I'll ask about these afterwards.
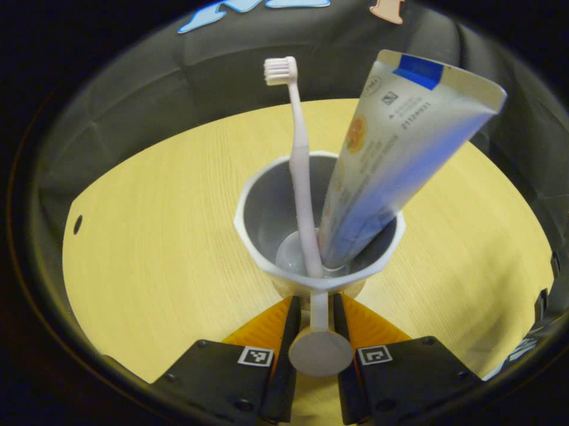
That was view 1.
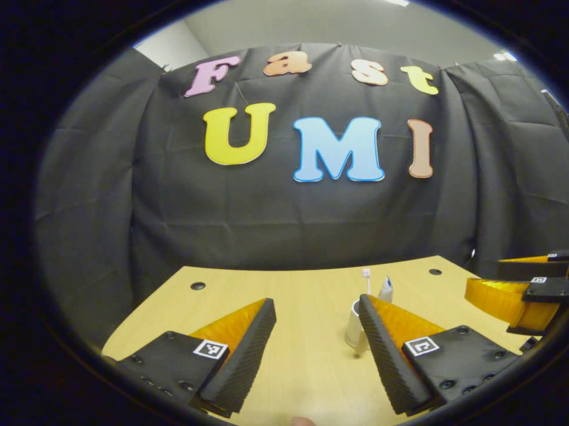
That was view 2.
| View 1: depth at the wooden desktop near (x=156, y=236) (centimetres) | 25.4 |
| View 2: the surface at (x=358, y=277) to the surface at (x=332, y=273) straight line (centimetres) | 9.7 |
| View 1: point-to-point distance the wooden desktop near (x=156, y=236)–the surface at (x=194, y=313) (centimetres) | 14.9 |
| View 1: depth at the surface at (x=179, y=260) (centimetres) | 23.0 |
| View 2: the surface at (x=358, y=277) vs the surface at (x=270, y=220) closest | surface at (x=358, y=277) |
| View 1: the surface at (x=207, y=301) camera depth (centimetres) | 19.6 |
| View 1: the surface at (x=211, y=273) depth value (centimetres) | 21.4 |
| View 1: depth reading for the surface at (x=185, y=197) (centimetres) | 28.0 |
